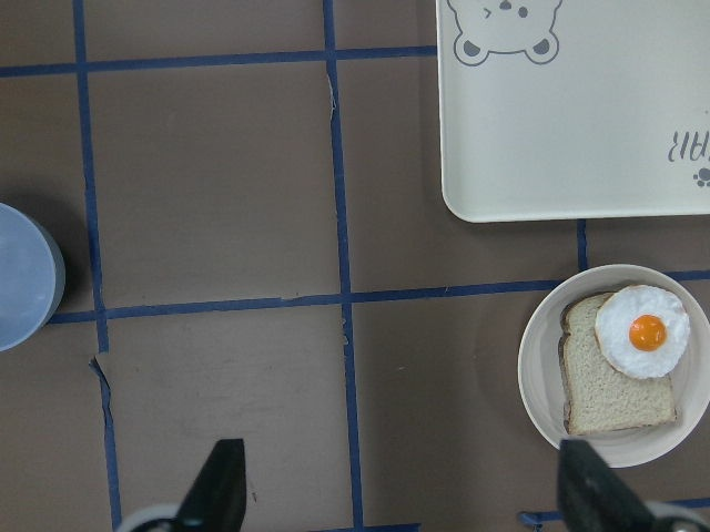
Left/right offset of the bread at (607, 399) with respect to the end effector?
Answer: For the bread at (607, 399): 23.0 centimeters to the right.
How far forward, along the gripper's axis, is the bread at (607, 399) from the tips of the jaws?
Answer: 33.7 centimeters in the pointing direction.
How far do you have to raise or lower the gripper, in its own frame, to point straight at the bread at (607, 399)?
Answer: In the gripper frame, the vertical correction needed to align with the bread at (607, 399) is 11.1 centimeters down.
